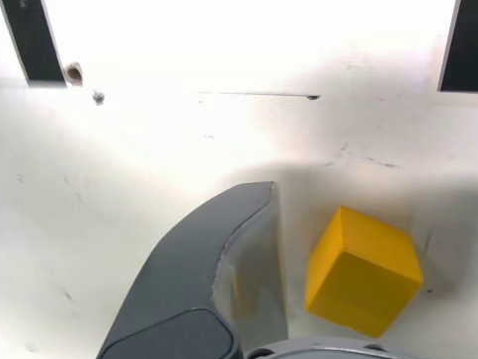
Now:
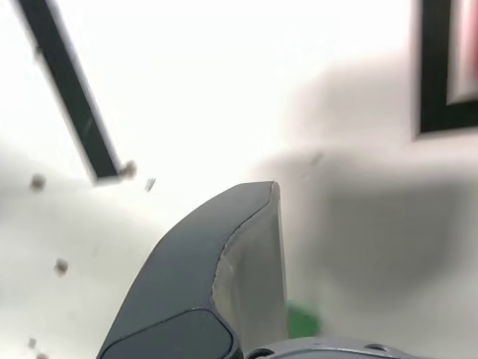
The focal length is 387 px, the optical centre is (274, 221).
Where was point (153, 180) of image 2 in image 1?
[102, 95]
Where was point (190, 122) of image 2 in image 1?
[161, 20]
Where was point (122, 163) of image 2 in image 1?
[64, 65]
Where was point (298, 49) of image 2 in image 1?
out of view
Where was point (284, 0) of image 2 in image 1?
out of view
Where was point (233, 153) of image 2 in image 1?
[212, 74]
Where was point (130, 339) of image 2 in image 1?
on the gripper
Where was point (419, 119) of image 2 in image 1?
[450, 68]
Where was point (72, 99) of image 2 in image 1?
out of view
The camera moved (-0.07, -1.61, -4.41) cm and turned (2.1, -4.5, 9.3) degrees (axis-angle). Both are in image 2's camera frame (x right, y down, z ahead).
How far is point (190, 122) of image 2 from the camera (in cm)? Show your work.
Same point in image 1: (161, 20)
Lens distortion: small
Without the rotation = (161, 20) rotated by (-2.1, 4.5, -9.3) degrees = (166, 59)
Disparity in y = 59 − 122 = -63 px
Pixels from centre = 59 − 221 = -162 px
Depth = (focal length × move down − pixels from centre × move ahead) / disparity = (387 × (-1.61) − (-162) × (-4.41)) / (-63) = (-623.07 − 714.42) / (-63) = -1337.49 / (-63) = 21.2 cm
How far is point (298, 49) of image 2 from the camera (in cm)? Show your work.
Same point in image 1: out of view, so can't triangulate
Depth ≈ 18.7 cm
